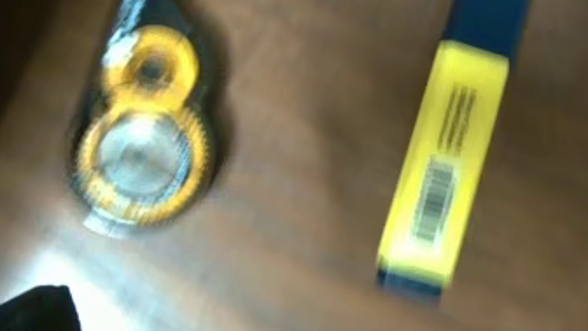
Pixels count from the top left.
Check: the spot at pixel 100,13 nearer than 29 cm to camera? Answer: Yep.
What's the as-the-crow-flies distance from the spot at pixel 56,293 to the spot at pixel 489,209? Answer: Approx. 151 mm.
